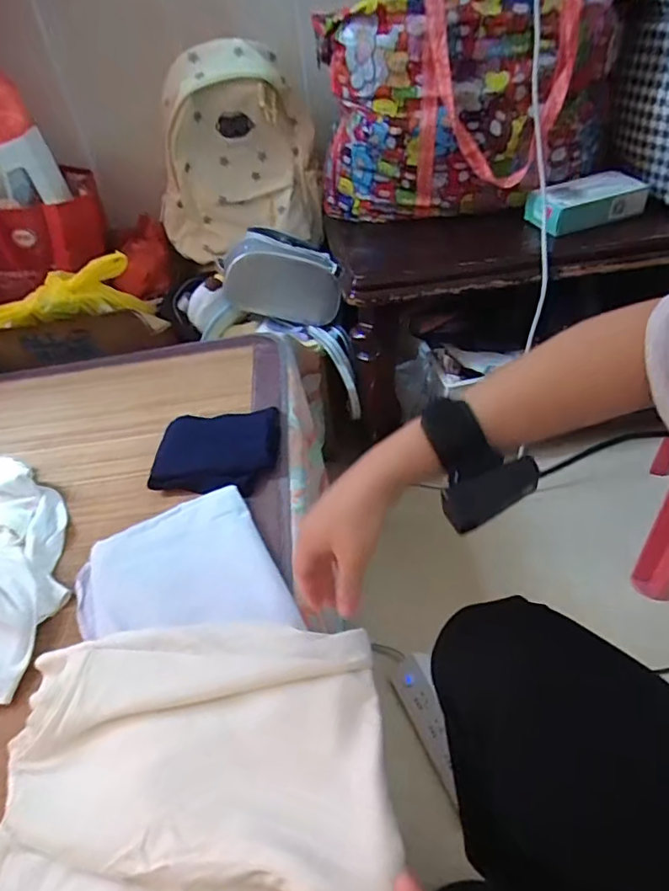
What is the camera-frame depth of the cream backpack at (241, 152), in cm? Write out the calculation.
Opposite edges: (215, 39), (215, 263)
True size parallel to the image plane ≈ 42.8 cm
Apparent size = 263 − 39 = 224 px
Focal length ≈ 550 px
Distance from the camera = focal length × true size ÷ apparent size = 550 × 42.8 ÷ 224 = 105.1 cm
